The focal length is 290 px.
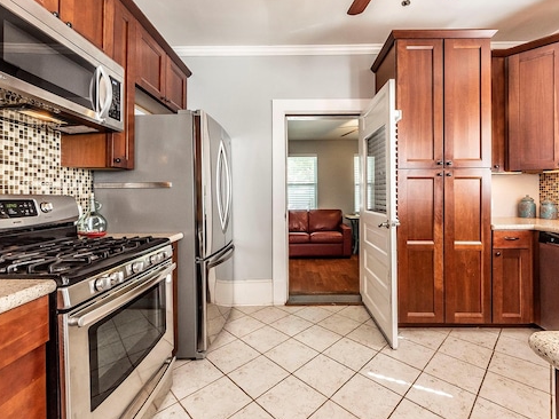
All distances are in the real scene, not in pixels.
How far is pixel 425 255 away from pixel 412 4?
6.49 feet

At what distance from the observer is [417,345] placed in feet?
7.02

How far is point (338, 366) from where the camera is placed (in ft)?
6.20

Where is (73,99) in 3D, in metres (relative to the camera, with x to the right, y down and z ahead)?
(-0.95, -0.51, 1.31)

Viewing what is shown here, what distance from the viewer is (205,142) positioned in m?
1.94

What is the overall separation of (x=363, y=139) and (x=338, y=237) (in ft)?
8.39

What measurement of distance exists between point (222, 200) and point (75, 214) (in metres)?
0.97

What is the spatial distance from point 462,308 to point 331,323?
1036 millimetres

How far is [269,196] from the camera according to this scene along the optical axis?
2.91m

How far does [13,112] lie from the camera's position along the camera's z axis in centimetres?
134

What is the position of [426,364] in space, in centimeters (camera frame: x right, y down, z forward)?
(95, 99, 190)

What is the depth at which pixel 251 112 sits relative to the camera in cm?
288

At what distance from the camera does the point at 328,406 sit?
1543 millimetres

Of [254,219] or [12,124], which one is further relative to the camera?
[254,219]

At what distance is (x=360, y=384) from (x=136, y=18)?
270 centimetres

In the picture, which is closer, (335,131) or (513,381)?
(513,381)

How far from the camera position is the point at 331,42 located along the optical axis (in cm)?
276

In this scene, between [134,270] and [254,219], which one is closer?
[134,270]

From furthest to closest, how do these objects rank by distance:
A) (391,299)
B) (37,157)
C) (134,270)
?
(391,299) > (37,157) > (134,270)

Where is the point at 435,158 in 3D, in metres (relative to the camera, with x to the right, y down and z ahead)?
(1.23, -0.41, 2.28)

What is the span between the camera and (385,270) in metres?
2.18

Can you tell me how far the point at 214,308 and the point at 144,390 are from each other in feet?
2.54

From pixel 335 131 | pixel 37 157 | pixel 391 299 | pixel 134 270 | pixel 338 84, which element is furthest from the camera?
pixel 335 131
